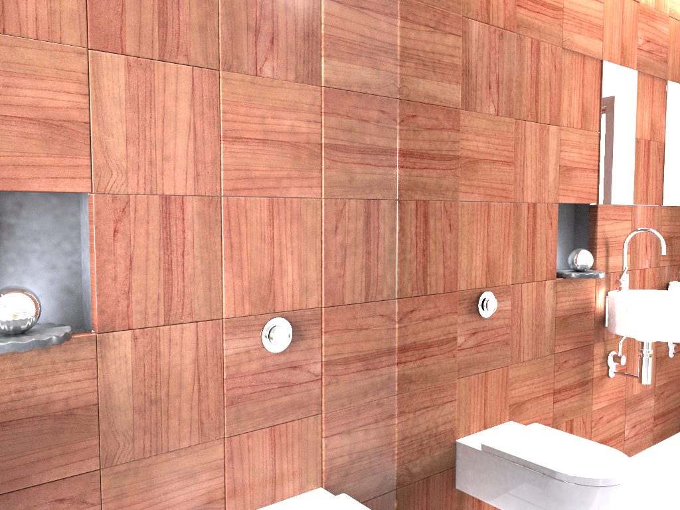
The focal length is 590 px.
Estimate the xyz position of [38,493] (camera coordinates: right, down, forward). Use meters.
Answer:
(-0.66, 0.52, 1.28)

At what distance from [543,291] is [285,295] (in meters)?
0.68

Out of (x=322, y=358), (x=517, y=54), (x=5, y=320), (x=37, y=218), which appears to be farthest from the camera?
(x=322, y=358)

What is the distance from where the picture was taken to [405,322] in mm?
1876

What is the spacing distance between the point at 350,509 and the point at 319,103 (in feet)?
3.68

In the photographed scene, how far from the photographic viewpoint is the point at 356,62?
175 cm

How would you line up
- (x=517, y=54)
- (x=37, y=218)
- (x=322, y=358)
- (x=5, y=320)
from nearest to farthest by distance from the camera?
(x=5, y=320) < (x=37, y=218) < (x=517, y=54) < (x=322, y=358)

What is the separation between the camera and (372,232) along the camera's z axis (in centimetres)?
182

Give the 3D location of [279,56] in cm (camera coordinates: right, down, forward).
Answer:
(-16, -54, 159)

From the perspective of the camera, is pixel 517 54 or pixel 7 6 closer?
pixel 7 6

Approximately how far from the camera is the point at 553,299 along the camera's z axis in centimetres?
146

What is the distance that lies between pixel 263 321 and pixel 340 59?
2.58 feet

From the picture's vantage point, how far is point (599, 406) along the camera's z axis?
137 cm

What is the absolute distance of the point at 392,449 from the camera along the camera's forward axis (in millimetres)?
1923

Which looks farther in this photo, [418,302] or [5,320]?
[418,302]

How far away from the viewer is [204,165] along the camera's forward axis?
4.86ft

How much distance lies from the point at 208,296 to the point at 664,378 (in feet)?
3.51

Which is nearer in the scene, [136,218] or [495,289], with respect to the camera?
[136,218]

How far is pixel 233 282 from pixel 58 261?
0.42 metres

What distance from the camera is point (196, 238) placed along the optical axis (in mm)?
1477

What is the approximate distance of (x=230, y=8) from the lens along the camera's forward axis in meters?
1.50

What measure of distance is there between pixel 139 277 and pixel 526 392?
1.02 meters

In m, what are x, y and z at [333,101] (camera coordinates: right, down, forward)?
(-0.02, -0.44, 1.70)
